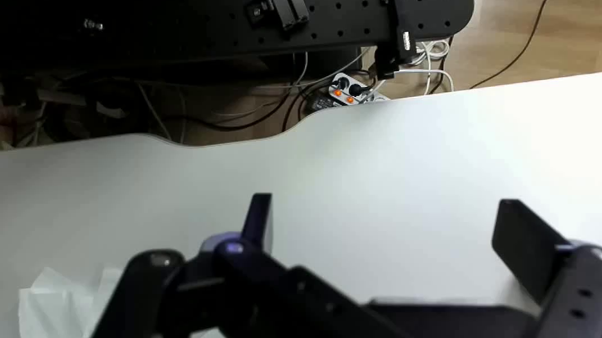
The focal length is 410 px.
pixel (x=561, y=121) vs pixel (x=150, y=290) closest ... Pixel (x=150, y=290)
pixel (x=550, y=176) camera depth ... 57 centimeters
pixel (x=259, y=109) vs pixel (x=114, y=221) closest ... Pixel (x=114, y=221)
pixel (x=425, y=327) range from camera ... 9 centimeters
